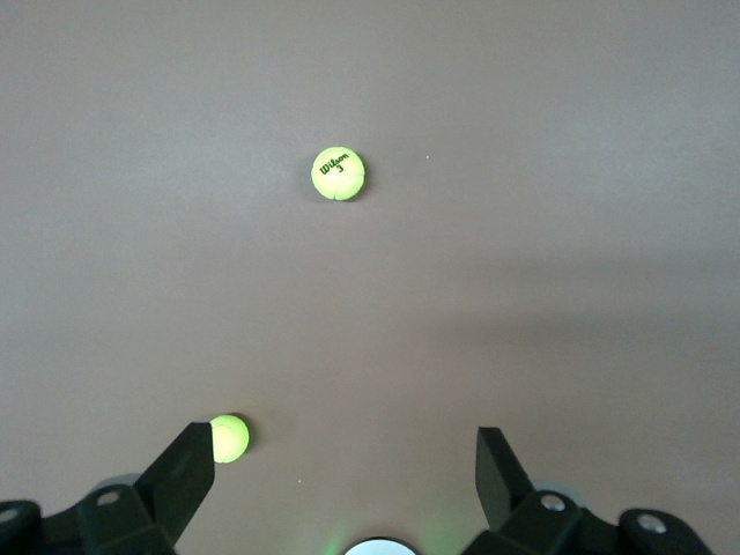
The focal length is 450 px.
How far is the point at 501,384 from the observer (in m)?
0.665

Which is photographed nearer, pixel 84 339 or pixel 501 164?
pixel 501 164

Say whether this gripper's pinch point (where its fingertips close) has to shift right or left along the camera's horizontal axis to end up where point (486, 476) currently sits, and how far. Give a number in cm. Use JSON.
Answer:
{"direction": "right", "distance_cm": 4.8}

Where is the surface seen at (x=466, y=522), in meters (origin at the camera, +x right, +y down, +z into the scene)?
(0.147, 0.379, 0.704)

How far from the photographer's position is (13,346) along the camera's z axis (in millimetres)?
685

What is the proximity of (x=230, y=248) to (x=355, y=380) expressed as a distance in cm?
26.8

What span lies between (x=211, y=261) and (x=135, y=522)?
587 millimetres

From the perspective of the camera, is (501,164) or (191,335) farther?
(191,335)

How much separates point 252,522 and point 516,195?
650 millimetres

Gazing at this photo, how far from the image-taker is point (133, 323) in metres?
0.672

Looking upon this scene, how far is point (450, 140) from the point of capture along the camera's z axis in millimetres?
612

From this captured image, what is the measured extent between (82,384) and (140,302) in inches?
6.62

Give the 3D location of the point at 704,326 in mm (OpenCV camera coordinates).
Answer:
(477, 64, 639)

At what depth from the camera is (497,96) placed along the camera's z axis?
600mm

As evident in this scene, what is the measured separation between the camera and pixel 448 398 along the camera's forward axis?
0.672 metres

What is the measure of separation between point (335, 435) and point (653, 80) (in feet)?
2.196

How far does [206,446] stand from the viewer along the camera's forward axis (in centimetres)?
14.6

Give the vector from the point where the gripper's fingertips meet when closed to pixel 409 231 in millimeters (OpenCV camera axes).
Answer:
(62, -134, 470)

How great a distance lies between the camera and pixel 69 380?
69.2cm

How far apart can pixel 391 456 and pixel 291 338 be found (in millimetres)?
239

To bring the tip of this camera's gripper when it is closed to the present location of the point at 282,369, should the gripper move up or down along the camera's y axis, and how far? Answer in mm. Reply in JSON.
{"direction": "down", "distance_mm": 69}

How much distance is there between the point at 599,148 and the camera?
605mm

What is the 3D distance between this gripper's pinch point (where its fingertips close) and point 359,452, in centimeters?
56.5

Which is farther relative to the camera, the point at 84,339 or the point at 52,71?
the point at 84,339

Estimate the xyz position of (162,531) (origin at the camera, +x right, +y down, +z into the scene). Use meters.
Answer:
(-0.041, 0.049, 0.087)
